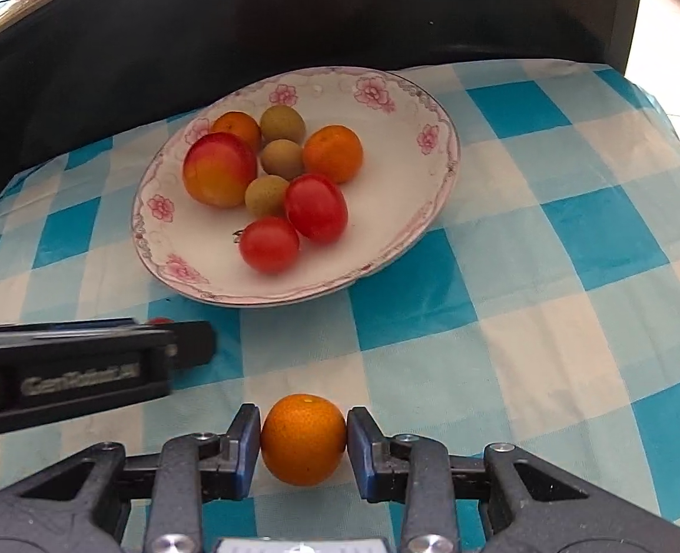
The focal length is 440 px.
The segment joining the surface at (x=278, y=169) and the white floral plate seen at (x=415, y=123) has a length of 8.2 centimetres.
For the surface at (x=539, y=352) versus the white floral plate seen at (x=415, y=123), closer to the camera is the surface at (x=539, y=352).
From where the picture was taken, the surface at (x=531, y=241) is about 20.6 centimetres away.
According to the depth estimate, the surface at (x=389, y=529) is 15.0 centimetres from the camera.
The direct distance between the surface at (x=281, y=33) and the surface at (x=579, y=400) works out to 28.5 centimetres.
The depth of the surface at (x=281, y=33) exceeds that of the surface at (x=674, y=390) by 12.5 centimetres.
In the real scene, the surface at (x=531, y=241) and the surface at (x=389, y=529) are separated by 14.9 centimetres, point to point.
